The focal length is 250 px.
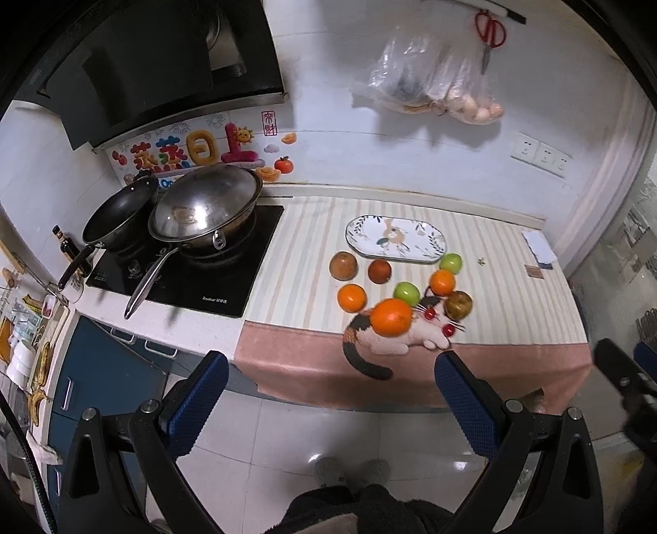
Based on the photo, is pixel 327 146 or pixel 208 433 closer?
pixel 327 146

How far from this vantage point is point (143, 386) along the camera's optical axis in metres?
0.886

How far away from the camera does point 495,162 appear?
1.929ft

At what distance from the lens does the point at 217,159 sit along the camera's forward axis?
71.1 cm

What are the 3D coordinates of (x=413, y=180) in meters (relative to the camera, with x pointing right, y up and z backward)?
(0.258, 0.306, -0.710)

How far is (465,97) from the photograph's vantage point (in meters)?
0.401

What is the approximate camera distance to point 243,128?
620 millimetres

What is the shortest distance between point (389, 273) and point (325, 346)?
21.7 centimetres

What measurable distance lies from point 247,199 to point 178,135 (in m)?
0.432

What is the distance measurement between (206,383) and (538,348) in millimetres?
692

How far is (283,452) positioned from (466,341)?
96.6cm

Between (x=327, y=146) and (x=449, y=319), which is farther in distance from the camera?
(x=327, y=146)

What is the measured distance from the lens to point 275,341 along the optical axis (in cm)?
49.9

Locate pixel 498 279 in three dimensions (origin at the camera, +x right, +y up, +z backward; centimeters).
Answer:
(46.3, -0.2, -58.4)

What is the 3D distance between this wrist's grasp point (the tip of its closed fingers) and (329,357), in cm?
36.6

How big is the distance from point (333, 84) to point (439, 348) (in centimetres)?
67.7

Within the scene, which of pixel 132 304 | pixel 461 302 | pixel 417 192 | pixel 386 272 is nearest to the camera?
pixel 132 304

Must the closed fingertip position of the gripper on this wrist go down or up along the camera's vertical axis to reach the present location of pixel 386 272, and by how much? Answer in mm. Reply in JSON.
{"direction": "up", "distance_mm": 50}

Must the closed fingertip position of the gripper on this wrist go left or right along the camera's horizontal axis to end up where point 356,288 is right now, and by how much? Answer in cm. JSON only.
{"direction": "right", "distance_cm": 5.5}

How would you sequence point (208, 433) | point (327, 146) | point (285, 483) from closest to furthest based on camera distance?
point (327, 146) < point (285, 483) < point (208, 433)

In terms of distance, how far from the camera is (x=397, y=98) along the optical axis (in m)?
0.422

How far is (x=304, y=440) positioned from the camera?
3.253 feet

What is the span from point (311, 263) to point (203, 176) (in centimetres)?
35.6

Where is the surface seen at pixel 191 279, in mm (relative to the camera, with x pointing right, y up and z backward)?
(-367, -1, -592)

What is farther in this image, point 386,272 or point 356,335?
point 386,272

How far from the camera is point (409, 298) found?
511mm

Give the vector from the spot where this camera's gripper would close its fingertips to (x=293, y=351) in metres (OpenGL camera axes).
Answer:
(-0.074, -0.110, -0.356)
